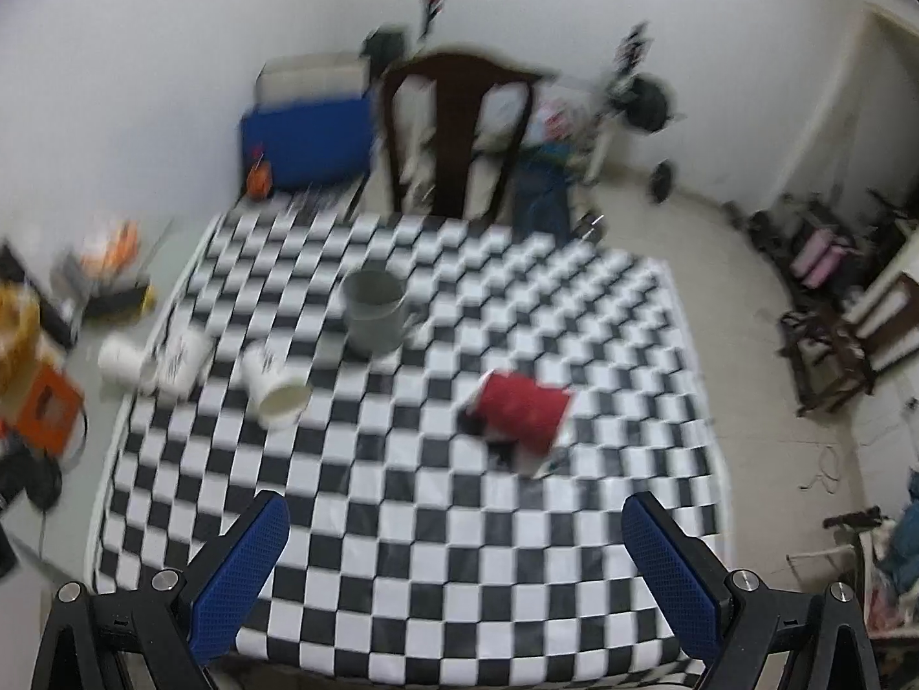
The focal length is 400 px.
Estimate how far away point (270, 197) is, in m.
1.143
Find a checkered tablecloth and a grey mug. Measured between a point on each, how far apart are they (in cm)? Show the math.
Checkered tablecloth: pixel (407, 523), depth ≈ 43.4 cm
Grey mug: pixel (372, 312), depth ≈ 45.2 cm
Gap in the image plane ≈ 24.5 cm
Depth gap = 45.2 − 43.4 = 1.8 cm
Straight-line distance = √(gap in the image plane² + depth gap²) = √(24.5² + 1.8²) = 24.6 cm
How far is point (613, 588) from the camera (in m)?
0.411
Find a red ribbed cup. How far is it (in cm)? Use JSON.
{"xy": [522, 410], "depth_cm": 44.5}
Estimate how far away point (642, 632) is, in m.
0.383
